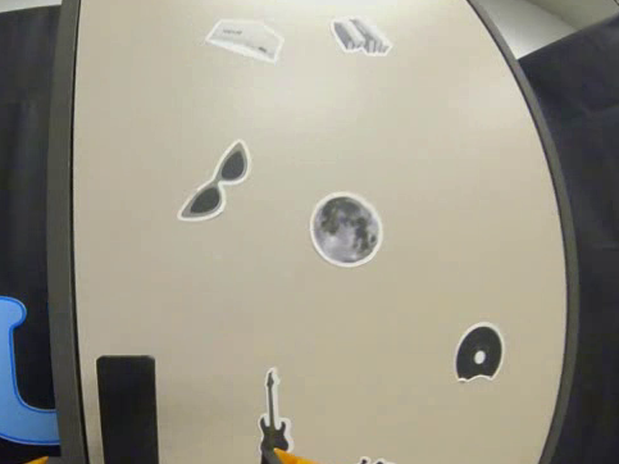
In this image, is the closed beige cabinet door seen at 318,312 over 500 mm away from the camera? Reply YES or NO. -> NO.
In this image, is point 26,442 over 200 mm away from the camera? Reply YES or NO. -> YES.
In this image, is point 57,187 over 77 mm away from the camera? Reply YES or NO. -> YES.
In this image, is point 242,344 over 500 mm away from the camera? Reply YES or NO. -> NO.
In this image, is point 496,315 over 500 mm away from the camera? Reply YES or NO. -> NO.
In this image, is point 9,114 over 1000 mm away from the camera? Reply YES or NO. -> NO.
